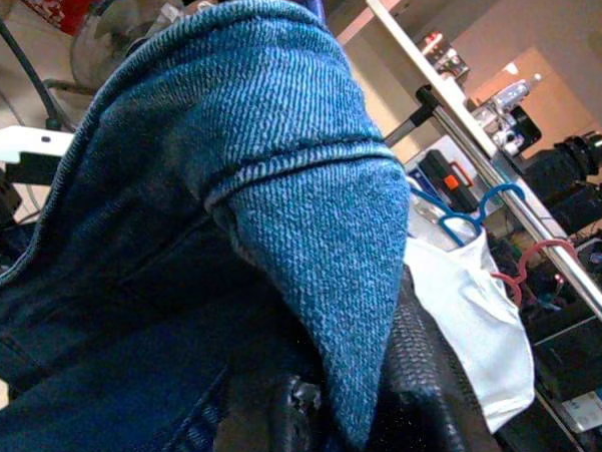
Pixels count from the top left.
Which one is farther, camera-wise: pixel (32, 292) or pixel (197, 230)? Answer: Pixel (32, 292)
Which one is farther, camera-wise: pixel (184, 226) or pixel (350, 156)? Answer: Pixel (184, 226)
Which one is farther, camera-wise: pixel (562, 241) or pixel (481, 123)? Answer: Pixel (481, 123)
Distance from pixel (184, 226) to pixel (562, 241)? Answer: 553 millimetres
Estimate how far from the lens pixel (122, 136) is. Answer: 76 millimetres
